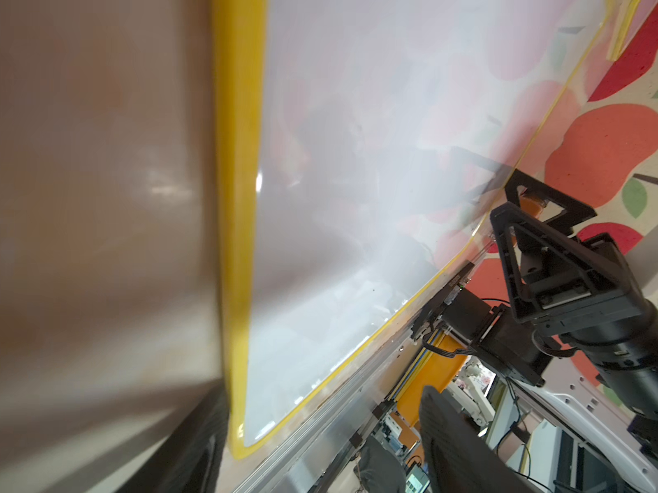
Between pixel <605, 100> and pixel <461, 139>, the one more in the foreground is pixel <461, 139>.
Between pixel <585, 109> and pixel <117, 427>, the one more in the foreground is pixel <117, 427>.
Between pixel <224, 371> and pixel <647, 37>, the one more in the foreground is pixel <224, 371>.
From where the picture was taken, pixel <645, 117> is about 47.7 centimetres away.
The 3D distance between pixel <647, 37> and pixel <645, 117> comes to 11.7 centimetres.
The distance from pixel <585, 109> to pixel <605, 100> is 2.8 centimetres.
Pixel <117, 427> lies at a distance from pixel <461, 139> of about 15.2 centimetres.
